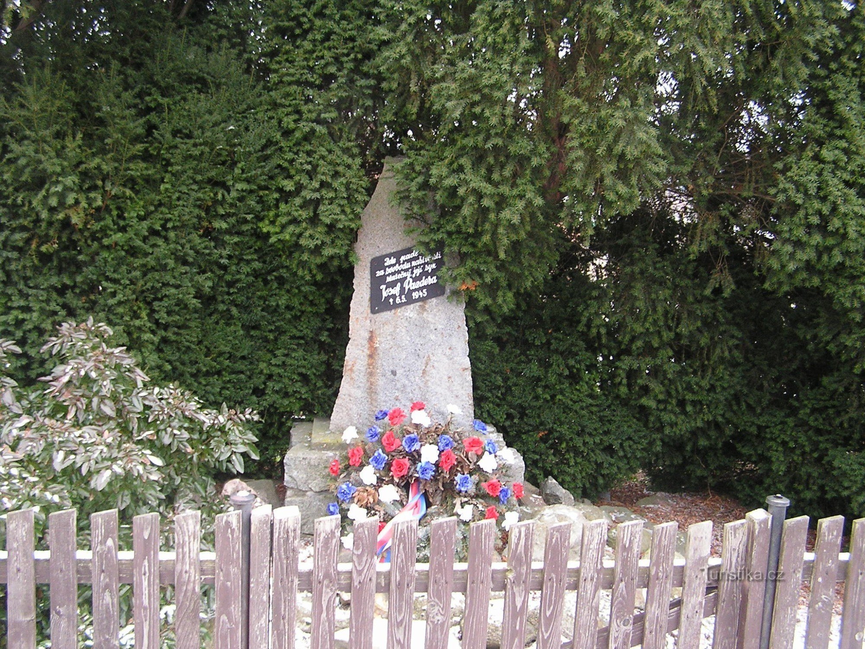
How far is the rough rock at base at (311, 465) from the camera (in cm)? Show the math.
Edge pixels: (284, 457), (338, 457)
Real size ~ 33.8 cm
Apparent size = 338 - 284 = 54 px
Focal length ~ 630 px
Distance = focal length * real size / apparent size = 630 * 33.8 / 54 = 394.3 cm
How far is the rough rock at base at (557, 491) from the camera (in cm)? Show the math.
Edge pixels: (543, 480), (572, 505)
Real size ~ 28.4 cm
Apparent size = sqrt((572 - 543)**2 + (505 - 480)**2) = 38 px
Distance = focal length * real size / apparent size = 630 * 28.4 / 38 = 470.8 cm
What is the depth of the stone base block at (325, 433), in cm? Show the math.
Edge pixels: (311, 445), (345, 445)
Real size ~ 23.0 cm
Apparent size = 345 - 311 = 34 px
Distance = focal length * real size / apparent size = 630 * 23.0 / 34 = 426.2 cm
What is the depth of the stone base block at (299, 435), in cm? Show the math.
Edge pixels: (301, 421), (301, 444)
Real size ~ 16.1 cm
Apparent size = 444 - 421 = 23 px
Distance = focal length * real size / apparent size = 630 * 16.1 / 23 = 441.0 cm
